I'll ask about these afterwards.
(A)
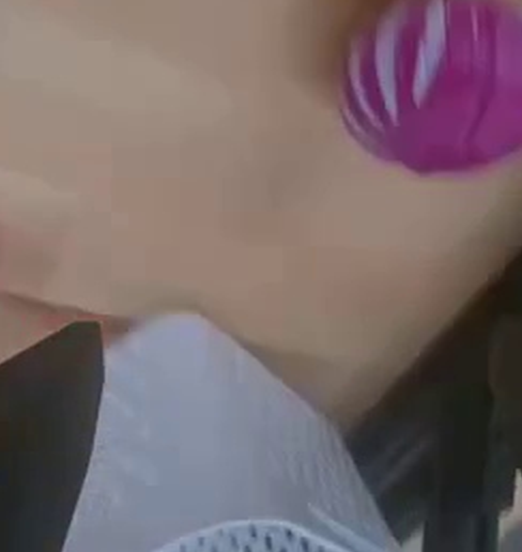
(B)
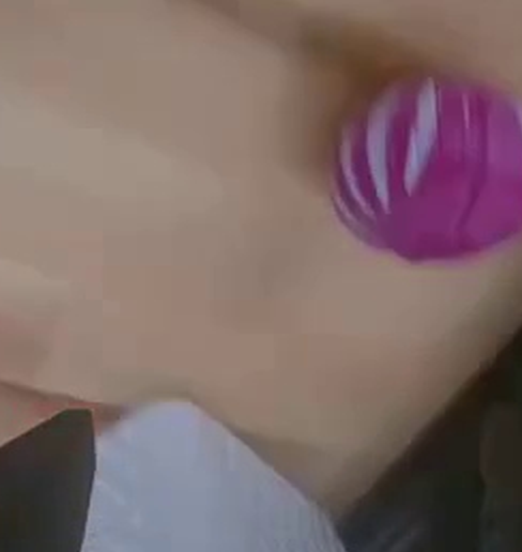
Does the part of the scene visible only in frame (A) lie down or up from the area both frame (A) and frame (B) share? down
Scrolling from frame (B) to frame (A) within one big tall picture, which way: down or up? down
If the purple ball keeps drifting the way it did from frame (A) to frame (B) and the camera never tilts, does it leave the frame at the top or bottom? bottom
